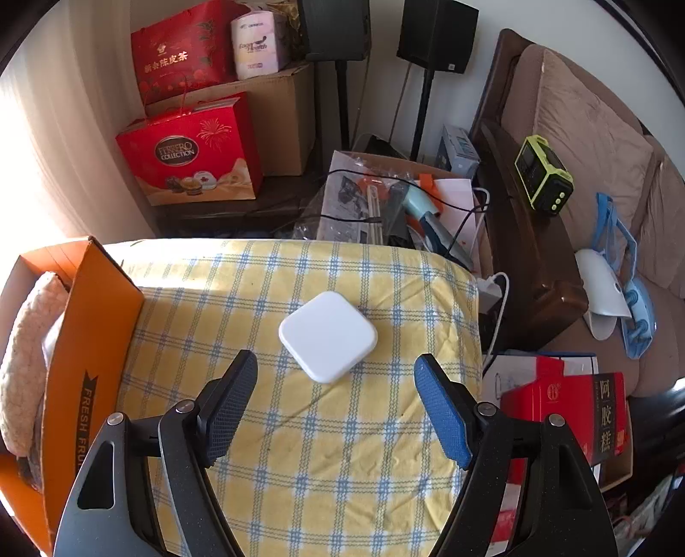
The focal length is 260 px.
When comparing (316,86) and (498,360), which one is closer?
(498,360)

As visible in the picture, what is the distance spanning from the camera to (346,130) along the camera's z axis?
2.213 ft

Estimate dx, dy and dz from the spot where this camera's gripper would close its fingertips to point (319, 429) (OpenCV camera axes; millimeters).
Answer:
(-13, 71, 43)

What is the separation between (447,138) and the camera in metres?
0.692

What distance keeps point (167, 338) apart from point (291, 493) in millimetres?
170

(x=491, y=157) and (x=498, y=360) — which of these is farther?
(x=491, y=157)

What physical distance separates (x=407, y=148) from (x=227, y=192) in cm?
63.4

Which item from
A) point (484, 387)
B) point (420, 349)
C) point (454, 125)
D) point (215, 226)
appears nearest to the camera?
point (420, 349)

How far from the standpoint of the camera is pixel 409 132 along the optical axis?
777mm

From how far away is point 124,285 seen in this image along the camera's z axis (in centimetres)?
18.5

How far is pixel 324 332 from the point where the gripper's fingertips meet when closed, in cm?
6.5

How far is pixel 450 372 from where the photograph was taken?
0.631 feet

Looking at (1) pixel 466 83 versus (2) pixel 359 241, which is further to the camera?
(1) pixel 466 83

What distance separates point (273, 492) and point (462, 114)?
3.423ft

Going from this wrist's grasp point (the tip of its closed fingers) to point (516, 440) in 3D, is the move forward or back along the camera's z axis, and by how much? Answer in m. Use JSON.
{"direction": "back", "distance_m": 0.072}

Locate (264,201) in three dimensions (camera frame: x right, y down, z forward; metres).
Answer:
(-0.164, -0.191, 0.574)

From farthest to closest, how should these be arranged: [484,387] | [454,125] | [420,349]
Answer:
1. [454,125]
2. [484,387]
3. [420,349]

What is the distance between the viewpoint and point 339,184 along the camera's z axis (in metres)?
0.523

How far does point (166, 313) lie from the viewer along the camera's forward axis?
217 millimetres

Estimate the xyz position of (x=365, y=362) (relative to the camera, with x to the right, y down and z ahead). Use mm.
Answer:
(23, 62, 201)

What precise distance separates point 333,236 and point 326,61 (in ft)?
1.792

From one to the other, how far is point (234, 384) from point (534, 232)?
1.439 feet

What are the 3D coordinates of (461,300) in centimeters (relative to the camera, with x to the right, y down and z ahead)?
(12.3, 1.6, 23.8)

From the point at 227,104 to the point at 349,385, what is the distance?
1.624 ft

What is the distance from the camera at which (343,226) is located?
476 millimetres

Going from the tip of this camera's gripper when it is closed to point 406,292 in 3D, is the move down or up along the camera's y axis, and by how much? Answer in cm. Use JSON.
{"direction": "up", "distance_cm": 2.9}

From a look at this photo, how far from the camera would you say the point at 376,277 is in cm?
24.2
